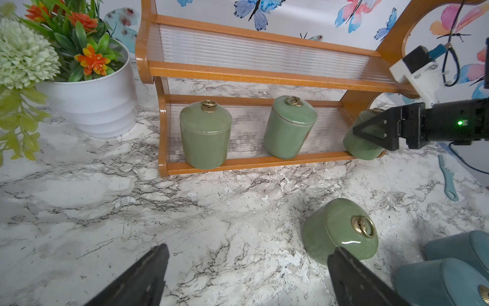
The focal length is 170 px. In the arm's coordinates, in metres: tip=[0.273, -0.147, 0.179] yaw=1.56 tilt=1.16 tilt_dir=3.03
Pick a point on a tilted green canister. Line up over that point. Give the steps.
Tilted green canister: at (362, 142)
Where the gripper would land: (217, 282)
Offset right in the image ≈ 0.257 m
Offset up in the image ≈ 0.214 m
Image right, in the arm's axes = (cos(yaw), sin(yaw)) = (cos(1.56), sin(1.56)) = (0.011, 1.000)
Image up, in the arm's axes = (-sin(yaw), cos(yaw)) = (-1.000, 0.011)
Move = offset right × image right + offset up × image up = 0.257 × (0.011, 1.000) + 0.214 × (-1.000, 0.011) = (-0.211, 0.259) m
Target = tip + move = (0.273, -0.147) + (-0.211, 0.259) = (0.062, 0.112) m
Length of the move = √((-0.211)² + 0.259²) = 0.334 m
Lined up already (within 0.02 m)? 0.334 ≥ 0.02, so no
